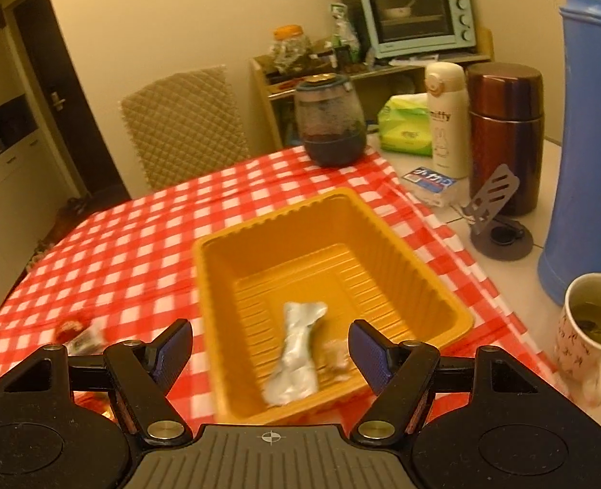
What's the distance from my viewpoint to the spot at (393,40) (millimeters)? Somewhere near 1105 millimeters.
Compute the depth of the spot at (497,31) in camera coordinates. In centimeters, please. 99.2 centimeters from the camera.
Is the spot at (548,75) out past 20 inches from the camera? Yes.
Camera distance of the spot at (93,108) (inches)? The camera is 51.3 inches from the spot at (93,108).
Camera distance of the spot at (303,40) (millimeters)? About 1181 millimeters.
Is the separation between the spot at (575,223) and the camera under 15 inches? Yes.
